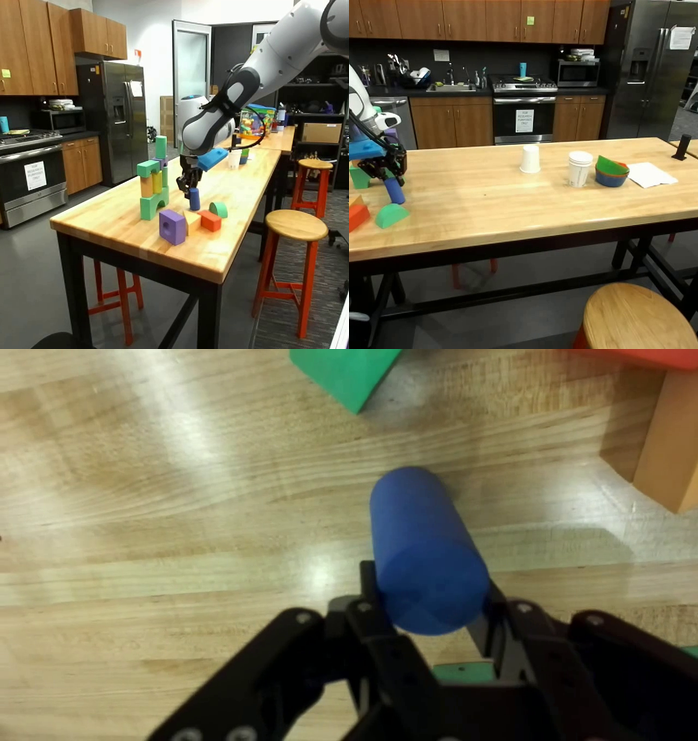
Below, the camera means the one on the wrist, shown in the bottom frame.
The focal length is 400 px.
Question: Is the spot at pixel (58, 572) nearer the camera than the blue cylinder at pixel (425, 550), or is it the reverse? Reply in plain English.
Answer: The blue cylinder at pixel (425, 550) is closer.

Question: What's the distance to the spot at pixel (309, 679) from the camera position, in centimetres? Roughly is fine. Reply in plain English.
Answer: It's about 12 centimetres away.

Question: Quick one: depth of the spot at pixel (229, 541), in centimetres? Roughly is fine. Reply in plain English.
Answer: Estimated at 23 centimetres.

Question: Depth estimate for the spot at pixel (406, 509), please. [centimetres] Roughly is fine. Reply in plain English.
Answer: That's 16 centimetres.

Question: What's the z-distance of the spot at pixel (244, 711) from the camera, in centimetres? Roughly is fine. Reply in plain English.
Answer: 8 centimetres from the camera.

